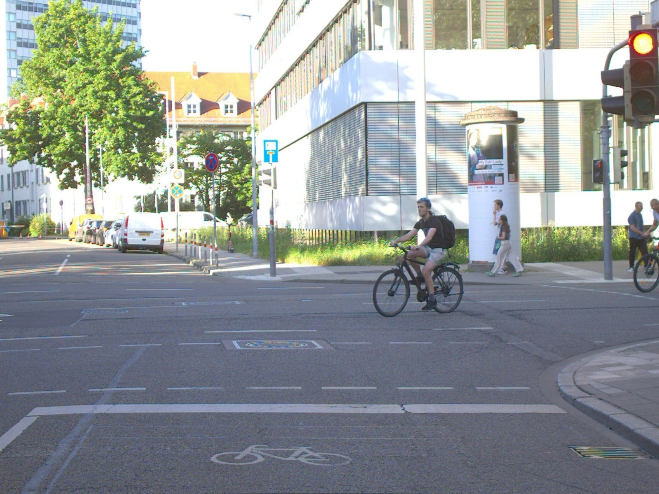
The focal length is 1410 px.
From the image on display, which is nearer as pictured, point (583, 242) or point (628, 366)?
point (628, 366)

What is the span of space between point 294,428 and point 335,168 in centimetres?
4883

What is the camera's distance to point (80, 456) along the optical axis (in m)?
9.29

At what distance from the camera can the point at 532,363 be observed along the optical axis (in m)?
15.0

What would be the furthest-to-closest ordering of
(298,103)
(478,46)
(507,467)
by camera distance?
(298,103) > (478,46) > (507,467)

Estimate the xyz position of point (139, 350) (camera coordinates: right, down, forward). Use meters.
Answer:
(-2.19, 1.18, 16.20)

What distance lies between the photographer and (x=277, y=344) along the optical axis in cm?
1678

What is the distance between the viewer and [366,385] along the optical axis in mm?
13154

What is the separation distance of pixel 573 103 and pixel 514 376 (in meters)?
35.1

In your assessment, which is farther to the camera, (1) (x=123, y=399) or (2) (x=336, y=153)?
(2) (x=336, y=153)

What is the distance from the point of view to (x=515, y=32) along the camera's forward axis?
47.5 meters

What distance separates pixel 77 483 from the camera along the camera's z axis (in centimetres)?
825

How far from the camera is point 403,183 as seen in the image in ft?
155

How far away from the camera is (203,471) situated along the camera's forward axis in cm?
874

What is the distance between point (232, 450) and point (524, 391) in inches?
162

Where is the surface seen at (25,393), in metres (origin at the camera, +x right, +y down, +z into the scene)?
(-2.74, 1.32, 12.73)

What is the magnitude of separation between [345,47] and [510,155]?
2048cm

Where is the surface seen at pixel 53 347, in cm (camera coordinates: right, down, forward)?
(-333, 120, 1698)

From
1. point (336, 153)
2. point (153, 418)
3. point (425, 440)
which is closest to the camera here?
point (425, 440)

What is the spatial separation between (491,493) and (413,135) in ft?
129

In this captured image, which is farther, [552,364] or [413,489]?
[552,364]

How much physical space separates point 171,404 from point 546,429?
3.12m

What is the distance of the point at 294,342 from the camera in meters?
17.1
